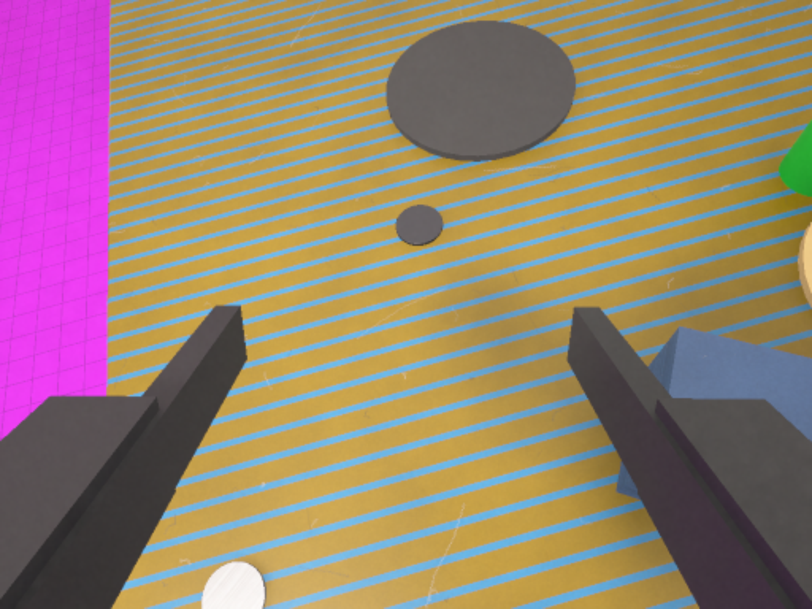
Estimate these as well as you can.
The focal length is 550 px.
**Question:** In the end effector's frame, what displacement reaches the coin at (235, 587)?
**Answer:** 0.060 m left, 0.115 m down, 0.032 m forward

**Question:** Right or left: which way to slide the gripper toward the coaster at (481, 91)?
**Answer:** right

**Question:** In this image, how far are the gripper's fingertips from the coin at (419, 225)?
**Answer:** approximately 0.141 m

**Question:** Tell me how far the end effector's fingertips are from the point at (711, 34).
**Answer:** approximately 0.276 m

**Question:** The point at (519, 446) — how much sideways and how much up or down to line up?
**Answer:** 0.042 m right, 0.077 m down

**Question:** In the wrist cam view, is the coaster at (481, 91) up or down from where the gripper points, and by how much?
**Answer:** 0.041 m up

